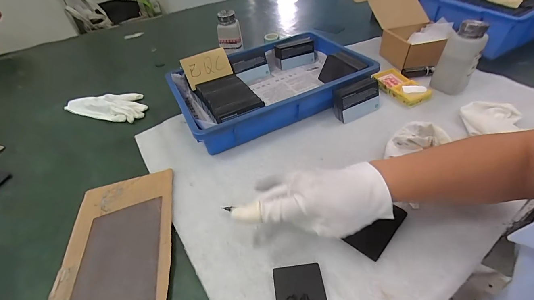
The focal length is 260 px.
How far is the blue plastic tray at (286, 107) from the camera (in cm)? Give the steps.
Edge pixels: (193, 137), (379, 63)
Physical size ≈ 41.2 cm
Size in pixels = √((379 − 193)² + (137 − 63)²) = 200 px
Distance = focal length × physical size ÷ size in pixels = 260 × 41.2 ÷ 200 = 53.6 cm
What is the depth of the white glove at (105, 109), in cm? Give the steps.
Edge pixels: (63, 108), (148, 107)
Physical size ≈ 18.9 cm
Size in pixels = √((148 − 63)² + (108 − 107)²) = 85 px
Distance = focal length × physical size ÷ size in pixels = 260 × 18.9 ÷ 85 = 57.8 cm
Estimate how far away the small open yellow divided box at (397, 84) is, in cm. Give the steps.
Edge pixels: (376, 73), (424, 101)
Physical size ≈ 11.4 cm
Size in pixels = √((424 − 376)² + (101 − 73)²) = 56 px
Distance = focal length × physical size ÷ size in pixels = 260 × 11.4 ÷ 56 = 52.9 cm
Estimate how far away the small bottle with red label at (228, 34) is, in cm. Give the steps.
Edge pixels: (224, 9), (232, 53)
Physical size ≈ 10.7 cm
Size in pixels = √((232 − 224)² + (53 − 9)²) = 45 px
Distance = focal length × physical size ÷ size in pixels = 260 × 10.7 ÷ 45 = 61.8 cm
